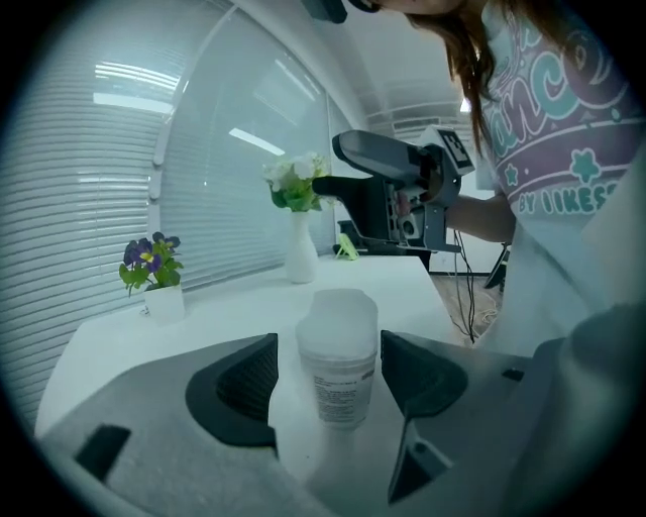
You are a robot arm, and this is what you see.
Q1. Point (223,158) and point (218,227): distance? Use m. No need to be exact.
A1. Somewhere around 0.26 m.

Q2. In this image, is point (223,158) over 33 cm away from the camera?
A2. Yes.

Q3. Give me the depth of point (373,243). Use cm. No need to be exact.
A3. It's about 90 cm away.

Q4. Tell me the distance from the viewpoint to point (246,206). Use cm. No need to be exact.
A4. Depth: 54 cm.

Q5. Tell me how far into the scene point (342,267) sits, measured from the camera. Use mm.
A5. Looks like 624 mm.

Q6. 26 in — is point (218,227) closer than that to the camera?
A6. Yes.

